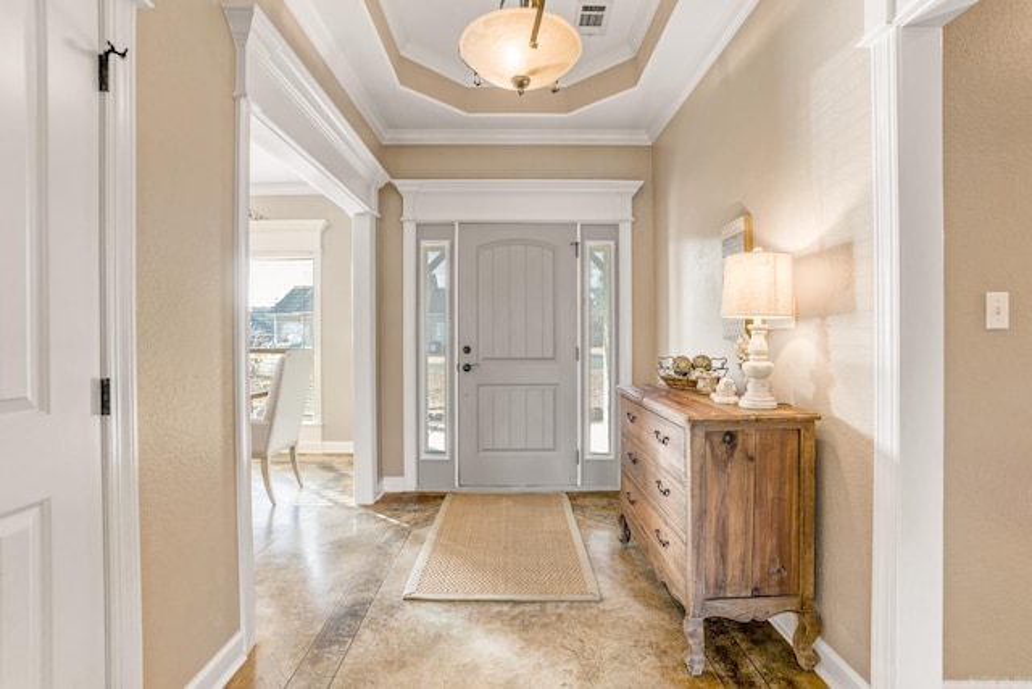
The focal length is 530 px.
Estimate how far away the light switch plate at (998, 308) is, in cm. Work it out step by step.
Edge pixels: (997, 291), (997, 330)
True size ≈ 11.8 cm
Size in the image = 330 − 291 = 39 px
Depth = focal length × true size / size in the image = 530 × 11.8 / 39 = 160.4 cm
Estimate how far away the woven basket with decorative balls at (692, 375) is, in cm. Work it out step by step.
Edge pixels: (657, 365), (726, 373)
True size ≈ 35.1 cm
Size in the image = √((726 − 657)² + (373 − 365)²) = 69 px
Depth = focal length × true size / size in the image = 530 × 35.1 / 69 = 269.6 cm
